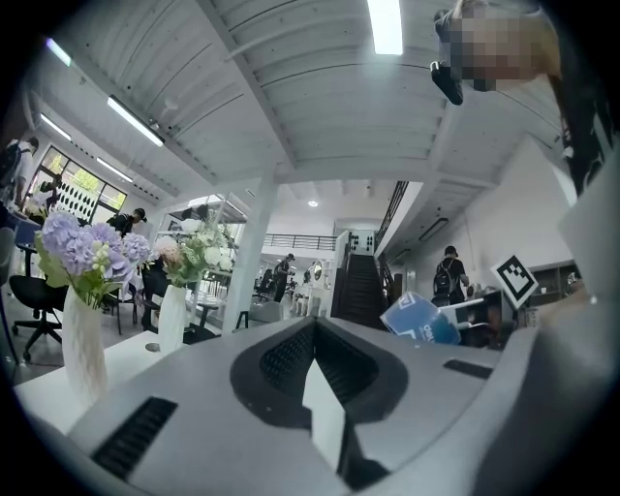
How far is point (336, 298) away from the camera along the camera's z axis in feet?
10.531

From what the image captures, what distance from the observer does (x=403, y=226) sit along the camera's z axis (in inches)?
120.72

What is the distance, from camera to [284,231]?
7.635 metres

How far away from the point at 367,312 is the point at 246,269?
11.647 feet

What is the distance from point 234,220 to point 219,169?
1.286m

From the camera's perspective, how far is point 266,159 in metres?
2.142

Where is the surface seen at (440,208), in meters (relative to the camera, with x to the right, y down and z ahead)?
(2.695, -0.799, 2.436)

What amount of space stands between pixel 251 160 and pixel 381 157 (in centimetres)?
206.8

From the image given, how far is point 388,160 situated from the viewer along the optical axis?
1.765 m

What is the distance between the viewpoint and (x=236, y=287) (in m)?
1.663

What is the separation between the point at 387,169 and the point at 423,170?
1.767 feet

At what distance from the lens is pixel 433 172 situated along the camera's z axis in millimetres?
1546

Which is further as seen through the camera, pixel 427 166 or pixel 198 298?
pixel 427 166

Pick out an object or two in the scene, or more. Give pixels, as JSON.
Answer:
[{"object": "roll", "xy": [420, 319]}]

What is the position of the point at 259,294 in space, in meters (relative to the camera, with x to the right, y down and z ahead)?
(-1.806, 1.660, 4.720)

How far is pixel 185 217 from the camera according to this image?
1.707 m

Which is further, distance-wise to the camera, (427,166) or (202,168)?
(202,168)

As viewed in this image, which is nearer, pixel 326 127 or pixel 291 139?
pixel 326 127
